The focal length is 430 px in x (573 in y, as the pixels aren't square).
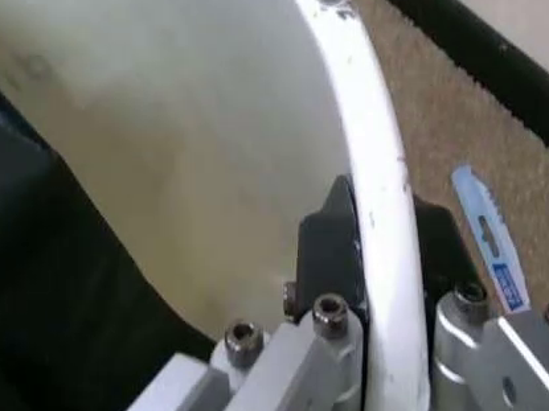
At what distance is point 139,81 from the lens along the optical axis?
0.188 meters

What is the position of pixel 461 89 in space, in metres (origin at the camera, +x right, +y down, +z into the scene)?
(0.181, -0.085, 0.402)

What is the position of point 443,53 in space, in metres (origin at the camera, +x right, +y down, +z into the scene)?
(0.171, -0.116, 0.420)

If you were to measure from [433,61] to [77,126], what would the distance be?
0.341 meters

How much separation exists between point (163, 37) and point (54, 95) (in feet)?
0.197

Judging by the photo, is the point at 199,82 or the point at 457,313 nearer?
the point at 457,313

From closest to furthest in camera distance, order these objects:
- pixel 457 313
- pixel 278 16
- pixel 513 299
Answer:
pixel 457 313 → pixel 278 16 → pixel 513 299

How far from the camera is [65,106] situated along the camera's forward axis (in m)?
0.199

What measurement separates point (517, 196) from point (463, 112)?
78mm

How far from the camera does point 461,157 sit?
381 millimetres

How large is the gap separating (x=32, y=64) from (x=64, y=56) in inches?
0.54

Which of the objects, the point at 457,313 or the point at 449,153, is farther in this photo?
the point at 449,153

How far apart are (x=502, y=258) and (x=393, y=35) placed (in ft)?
0.689

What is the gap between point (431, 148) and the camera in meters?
0.394

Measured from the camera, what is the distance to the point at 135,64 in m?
0.183

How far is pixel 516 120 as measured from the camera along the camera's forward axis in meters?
0.373

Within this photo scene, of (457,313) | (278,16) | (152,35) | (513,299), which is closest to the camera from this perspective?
(457,313)

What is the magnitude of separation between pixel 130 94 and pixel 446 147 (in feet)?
0.975

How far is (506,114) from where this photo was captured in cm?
37.9

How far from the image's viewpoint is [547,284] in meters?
0.322

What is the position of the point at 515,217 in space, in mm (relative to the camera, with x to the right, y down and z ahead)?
(205, 8, 348)

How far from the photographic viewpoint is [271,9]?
0.126m

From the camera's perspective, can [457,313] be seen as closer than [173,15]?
Yes
